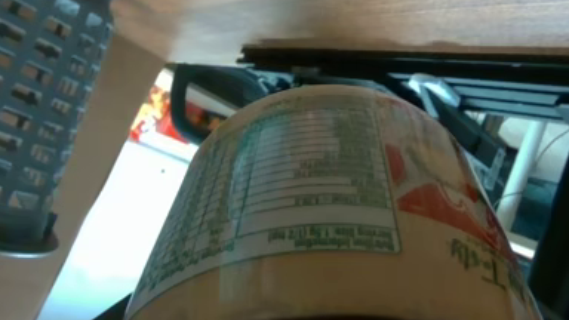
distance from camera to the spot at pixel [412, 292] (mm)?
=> Estimated at 60 millimeters.
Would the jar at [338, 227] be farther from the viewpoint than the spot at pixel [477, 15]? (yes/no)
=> No.
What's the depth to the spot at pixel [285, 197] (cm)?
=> Maybe 7.2 centimeters.
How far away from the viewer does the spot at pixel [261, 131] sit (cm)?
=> It's 8.8 centimeters away.
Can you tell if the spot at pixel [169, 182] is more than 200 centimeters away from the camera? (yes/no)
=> Yes.
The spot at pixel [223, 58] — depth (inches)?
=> Close to 26.0 inches.
